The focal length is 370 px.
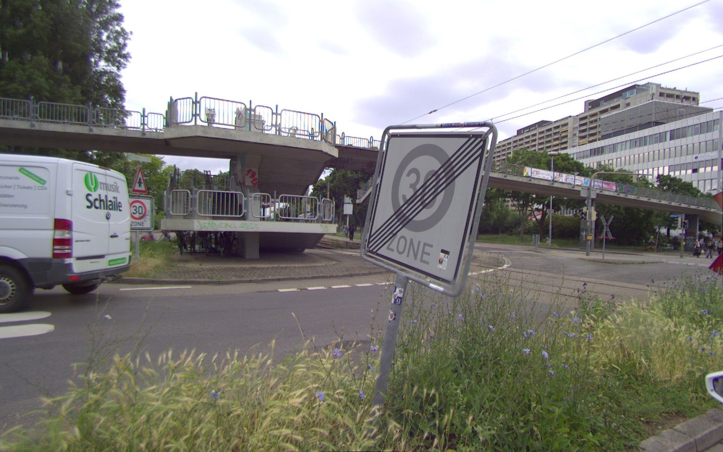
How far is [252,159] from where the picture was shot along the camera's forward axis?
1470 centimetres

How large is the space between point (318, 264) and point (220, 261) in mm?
3270

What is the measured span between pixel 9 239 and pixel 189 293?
291 centimetres

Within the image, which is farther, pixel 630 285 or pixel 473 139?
pixel 630 285

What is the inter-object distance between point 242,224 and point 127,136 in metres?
11.3

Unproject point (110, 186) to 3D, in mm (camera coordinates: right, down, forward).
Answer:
(-4371, -699, 6373)

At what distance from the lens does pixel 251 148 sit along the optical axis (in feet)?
45.7

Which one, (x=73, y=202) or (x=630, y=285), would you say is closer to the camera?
(x=73, y=202)

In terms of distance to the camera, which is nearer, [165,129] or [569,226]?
[165,129]

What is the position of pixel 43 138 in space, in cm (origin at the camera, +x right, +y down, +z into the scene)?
(-1559, -422, 1802)

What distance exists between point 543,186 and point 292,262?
1109 inches

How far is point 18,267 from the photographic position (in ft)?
18.0

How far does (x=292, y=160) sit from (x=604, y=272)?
13053mm

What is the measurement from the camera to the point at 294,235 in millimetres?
15810

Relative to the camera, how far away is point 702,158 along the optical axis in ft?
250

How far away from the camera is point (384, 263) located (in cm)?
242

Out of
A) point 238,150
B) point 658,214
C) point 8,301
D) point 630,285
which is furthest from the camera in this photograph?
point 658,214

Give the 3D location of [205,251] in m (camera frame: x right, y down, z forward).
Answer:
(-6.58, 0.88, 15.38)

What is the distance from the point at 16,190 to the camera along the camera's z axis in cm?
558

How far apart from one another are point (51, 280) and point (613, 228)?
66929 mm

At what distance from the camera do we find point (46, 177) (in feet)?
18.6

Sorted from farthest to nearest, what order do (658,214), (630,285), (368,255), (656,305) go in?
(658,214) → (630,285) → (656,305) → (368,255)

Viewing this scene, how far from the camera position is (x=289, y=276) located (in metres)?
10.5
